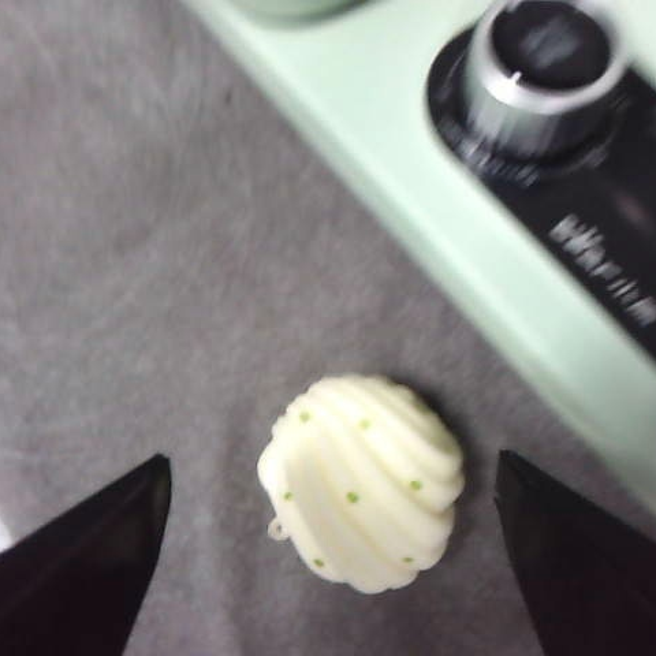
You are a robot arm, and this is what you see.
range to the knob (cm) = 13.2
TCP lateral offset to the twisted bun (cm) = 0.7 right
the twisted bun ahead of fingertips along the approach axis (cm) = 2.6
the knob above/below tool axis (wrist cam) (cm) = 7.6 up
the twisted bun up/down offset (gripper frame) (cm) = 2.0 down
